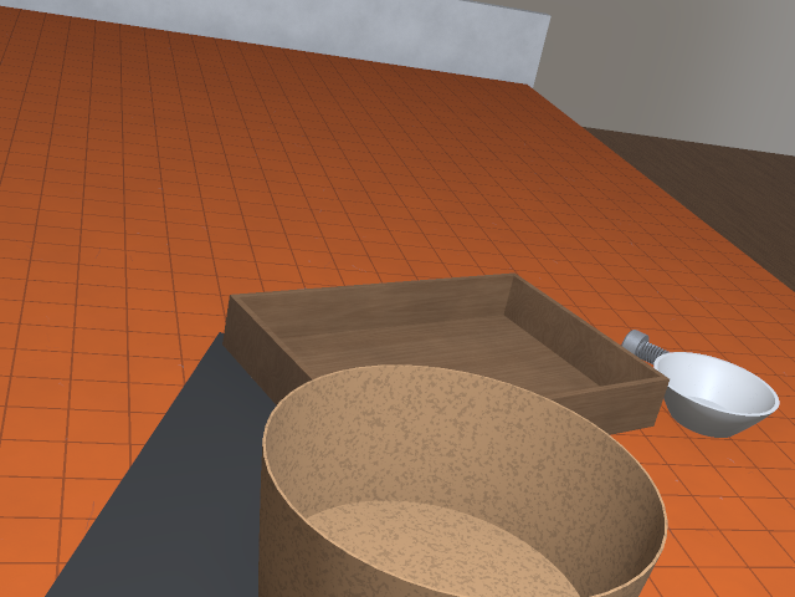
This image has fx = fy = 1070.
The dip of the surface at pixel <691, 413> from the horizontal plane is 56 deg.
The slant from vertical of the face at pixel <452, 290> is 0 deg.
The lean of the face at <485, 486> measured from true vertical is 7 deg.
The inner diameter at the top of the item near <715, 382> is 0.09 metres.
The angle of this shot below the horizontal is 23 deg.
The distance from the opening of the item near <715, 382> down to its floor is 0.03 metres.
